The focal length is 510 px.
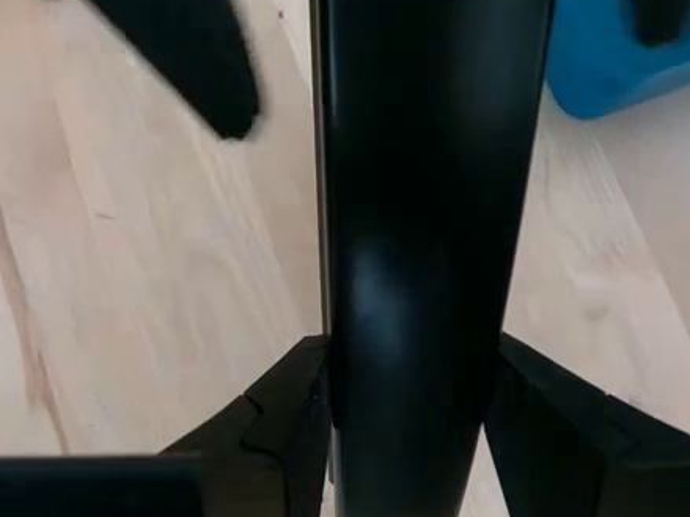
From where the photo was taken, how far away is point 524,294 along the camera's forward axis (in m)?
0.269

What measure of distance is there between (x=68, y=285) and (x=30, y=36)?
0.507ft

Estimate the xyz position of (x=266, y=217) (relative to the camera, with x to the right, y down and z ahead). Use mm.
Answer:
(-43, -22, 283)

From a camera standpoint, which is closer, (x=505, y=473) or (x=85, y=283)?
(x=505, y=473)

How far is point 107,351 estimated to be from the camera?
0.907 ft

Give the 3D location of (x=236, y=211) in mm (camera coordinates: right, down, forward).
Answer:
(-60, -26, 284)

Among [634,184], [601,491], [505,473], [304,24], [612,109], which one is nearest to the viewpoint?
[601,491]

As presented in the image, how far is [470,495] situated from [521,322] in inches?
3.62

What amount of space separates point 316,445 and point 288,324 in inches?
7.77

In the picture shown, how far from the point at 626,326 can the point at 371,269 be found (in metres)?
0.234

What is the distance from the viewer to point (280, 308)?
27.5 centimetres

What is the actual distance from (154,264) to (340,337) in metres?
0.217

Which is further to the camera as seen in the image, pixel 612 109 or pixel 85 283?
pixel 85 283

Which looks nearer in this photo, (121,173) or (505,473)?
(505,473)

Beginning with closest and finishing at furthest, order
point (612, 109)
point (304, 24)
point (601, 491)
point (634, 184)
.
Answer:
point (601, 491) → point (612, 109) → point (634, 184) → point (304, 24)

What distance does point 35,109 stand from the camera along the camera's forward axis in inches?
11.83

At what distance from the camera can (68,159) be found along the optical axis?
11.60 inches

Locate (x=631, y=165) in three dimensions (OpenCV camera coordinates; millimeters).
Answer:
(157, -51, 276)

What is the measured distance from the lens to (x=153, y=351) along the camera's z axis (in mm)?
275

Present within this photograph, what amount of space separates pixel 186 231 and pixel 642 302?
0.815ft

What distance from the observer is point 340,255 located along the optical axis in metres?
0.082

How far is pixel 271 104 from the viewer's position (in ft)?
0.961

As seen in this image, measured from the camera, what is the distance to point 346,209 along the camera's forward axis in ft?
0.254
